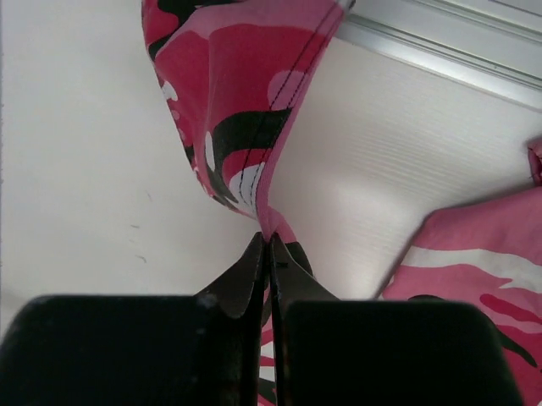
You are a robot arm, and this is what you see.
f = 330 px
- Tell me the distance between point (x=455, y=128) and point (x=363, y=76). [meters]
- 0.089 meters
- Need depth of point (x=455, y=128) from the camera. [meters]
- 0.279 meters
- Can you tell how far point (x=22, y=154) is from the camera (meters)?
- 0.376 meters
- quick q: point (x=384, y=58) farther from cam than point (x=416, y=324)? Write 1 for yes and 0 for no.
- 1
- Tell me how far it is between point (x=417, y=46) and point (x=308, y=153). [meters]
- 0.125 meters
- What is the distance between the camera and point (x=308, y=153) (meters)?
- 0.311 meters
